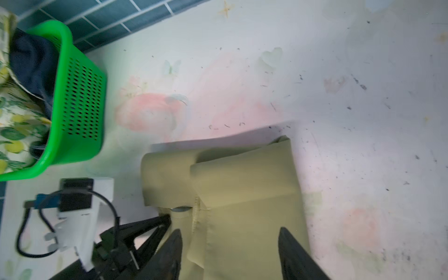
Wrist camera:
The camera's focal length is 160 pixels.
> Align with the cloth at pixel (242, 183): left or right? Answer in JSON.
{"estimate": "right"}
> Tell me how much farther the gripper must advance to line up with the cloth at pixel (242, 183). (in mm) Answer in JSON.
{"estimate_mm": 100}
